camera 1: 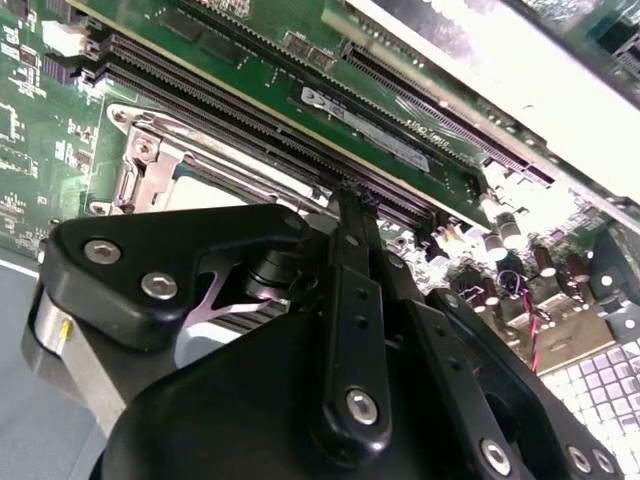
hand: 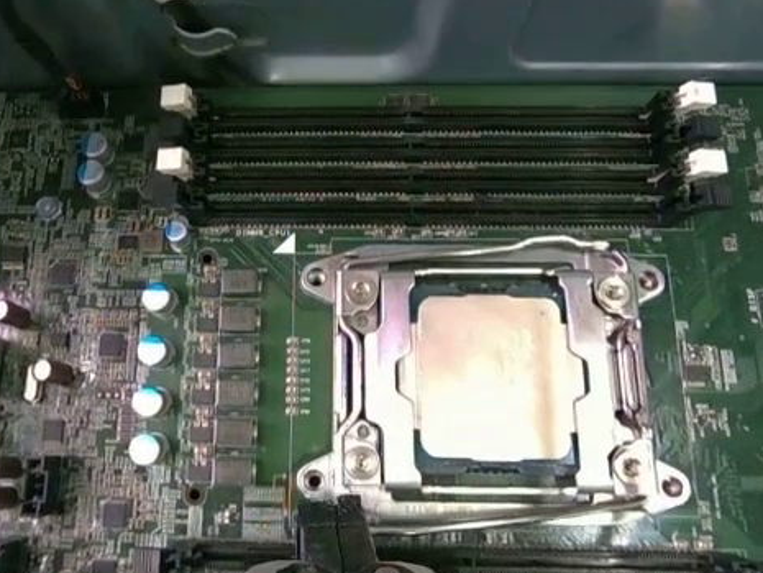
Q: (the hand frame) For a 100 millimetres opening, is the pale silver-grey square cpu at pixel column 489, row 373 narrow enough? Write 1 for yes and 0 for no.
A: 1
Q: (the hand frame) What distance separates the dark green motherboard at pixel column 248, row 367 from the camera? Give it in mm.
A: 178 millimetres
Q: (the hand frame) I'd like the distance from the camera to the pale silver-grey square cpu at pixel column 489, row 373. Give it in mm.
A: 172 millimetres
